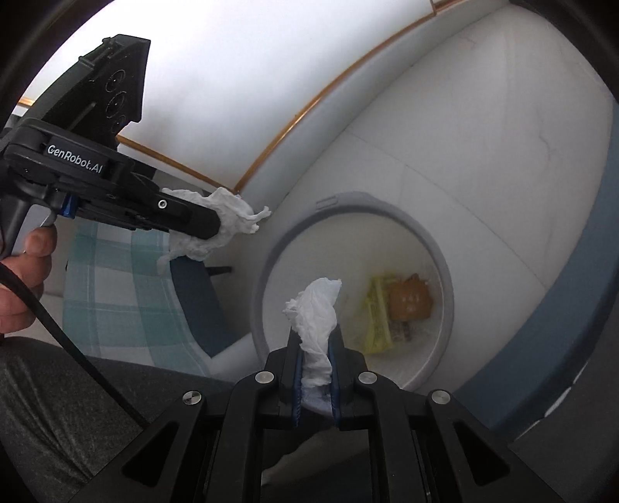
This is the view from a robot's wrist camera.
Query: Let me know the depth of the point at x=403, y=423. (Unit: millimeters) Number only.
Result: 53
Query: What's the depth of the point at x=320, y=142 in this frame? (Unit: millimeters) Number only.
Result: 524
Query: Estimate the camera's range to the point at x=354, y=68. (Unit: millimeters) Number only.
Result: 403
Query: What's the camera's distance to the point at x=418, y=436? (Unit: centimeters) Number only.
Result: 6.0
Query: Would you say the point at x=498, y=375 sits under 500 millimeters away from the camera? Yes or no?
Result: yes
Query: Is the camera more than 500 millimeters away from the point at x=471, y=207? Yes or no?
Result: no
